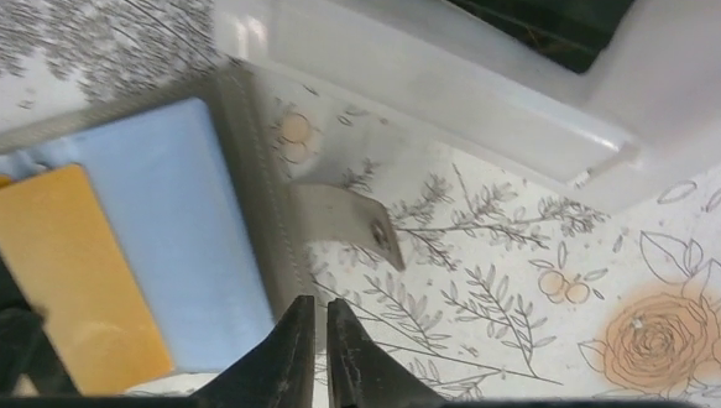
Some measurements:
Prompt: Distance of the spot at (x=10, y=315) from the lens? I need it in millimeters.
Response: 168mm

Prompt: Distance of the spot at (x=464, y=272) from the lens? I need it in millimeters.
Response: 192mm

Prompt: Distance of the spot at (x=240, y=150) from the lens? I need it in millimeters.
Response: 179mm

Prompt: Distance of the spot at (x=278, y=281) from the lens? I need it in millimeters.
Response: 192mm

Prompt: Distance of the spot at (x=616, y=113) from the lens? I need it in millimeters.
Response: 143mm

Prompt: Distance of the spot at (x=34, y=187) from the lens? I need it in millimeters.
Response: 165mm

